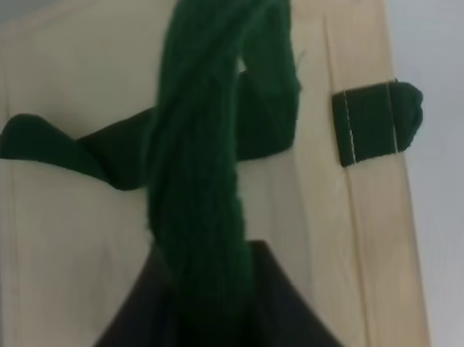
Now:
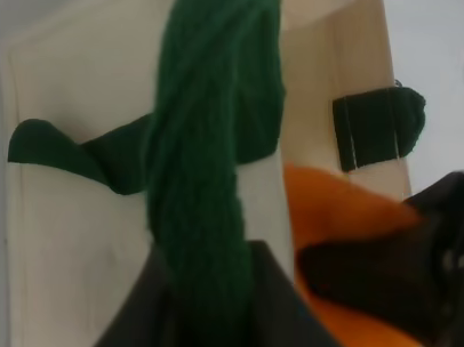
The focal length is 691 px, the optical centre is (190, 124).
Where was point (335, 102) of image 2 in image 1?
[334, 97]
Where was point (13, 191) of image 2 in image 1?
[7, 185]
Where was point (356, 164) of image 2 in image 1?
[354, 159]
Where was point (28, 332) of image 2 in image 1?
[22, 330]
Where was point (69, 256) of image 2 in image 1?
[64, 252]
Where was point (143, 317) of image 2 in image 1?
on the gripper
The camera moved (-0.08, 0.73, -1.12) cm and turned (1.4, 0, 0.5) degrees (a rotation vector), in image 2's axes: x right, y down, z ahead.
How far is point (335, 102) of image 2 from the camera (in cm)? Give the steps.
Match in image 1: (334, 97)
Lens distortion: small
With the camera's turn undone = (334, 97) rotated by (-1.4, 0, -0.5) degrees = (334, 113)
Disparity in y = 113 - 102 = 11 px
Pixels from centre = 113 - 124 = -11 px
Depth = (focal length * move down - pixels from centre * move ahead) / disparity = (691 * 0.73 - (-11) * (-1.12)) / 11 = (504.43 - 12.32) / 11 = 492.11 / 11 = 44.7 cm
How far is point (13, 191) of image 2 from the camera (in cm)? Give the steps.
Match in image 1: (7, 185)
Lens distortion: small
With the camera's turn undone = (7, 185) rotated by (-1.4, 0, -0.5) degrees = (7, 204)
Disparity in y = 204 - 191 = 13 px
Pixels from centre = 204 - 124 = 80 px
Depth = (focal length * move down - pixels from centre * move ahead) / disparity = (691 * 0.73 - 80 * (-1.12)) / 13 = (504.43 - (-89.6)) / 13 = 594.03 / 13 = 45.7 cm
